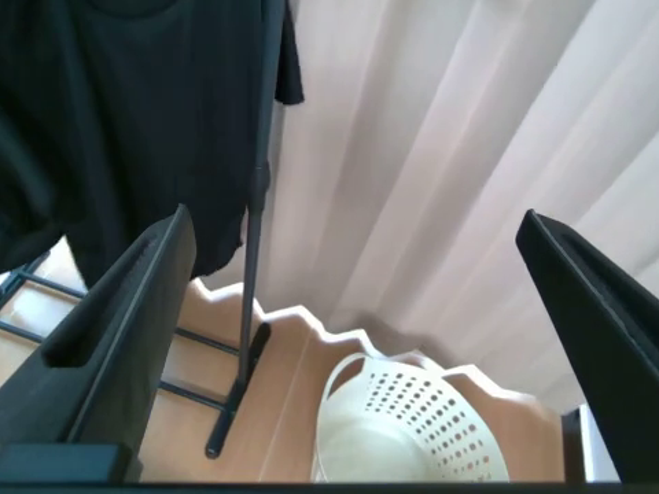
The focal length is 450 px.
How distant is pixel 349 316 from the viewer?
128.6cm

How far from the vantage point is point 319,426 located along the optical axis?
3.170 ft

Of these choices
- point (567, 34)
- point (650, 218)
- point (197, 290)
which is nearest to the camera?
point (567, 34)

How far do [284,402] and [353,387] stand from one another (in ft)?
0.84

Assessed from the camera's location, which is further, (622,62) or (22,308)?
(22,308)

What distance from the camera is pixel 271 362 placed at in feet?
4.21

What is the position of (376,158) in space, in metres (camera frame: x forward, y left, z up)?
(0.885, -0.096, 0.177)

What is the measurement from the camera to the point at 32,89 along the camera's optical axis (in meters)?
0.59

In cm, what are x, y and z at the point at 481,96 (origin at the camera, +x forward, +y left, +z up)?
(74.2, -25.6, 25.3)

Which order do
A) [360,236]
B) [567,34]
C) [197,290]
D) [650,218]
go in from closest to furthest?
[567,34] < [650,218] < [360,236] < [197,290]

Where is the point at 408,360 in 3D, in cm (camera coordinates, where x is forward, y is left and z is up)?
(134.6, -24.2, -34.5)

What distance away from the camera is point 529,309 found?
107.1 cm

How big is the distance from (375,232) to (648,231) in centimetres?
53.1

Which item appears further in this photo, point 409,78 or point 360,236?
point 360,236

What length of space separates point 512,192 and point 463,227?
130mm

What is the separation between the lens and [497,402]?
133.2 cm

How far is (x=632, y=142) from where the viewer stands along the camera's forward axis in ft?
2.37

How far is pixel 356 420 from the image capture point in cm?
117.8

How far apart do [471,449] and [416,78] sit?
80.8 centimetres

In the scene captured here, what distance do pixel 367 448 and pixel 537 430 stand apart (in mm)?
525

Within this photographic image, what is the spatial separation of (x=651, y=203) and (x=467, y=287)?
414 mm

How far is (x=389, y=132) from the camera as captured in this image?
0.84 metres
